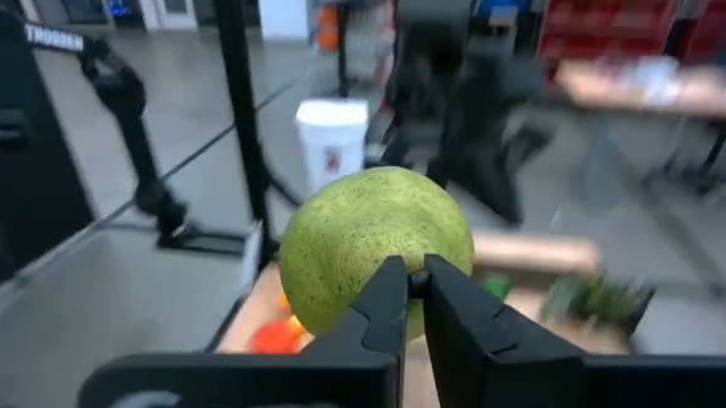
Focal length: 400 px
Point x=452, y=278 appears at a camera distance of 0.3 feet.
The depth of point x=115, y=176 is 9.8 feet.
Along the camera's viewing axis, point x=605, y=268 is 7.0 feet out.
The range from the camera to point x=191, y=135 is 11.6 feet.
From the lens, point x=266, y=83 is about 15.8 feet away.
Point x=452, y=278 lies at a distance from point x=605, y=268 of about 8.0 feet.
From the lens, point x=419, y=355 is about 2.3 feet away.
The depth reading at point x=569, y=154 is 11.0 feet.
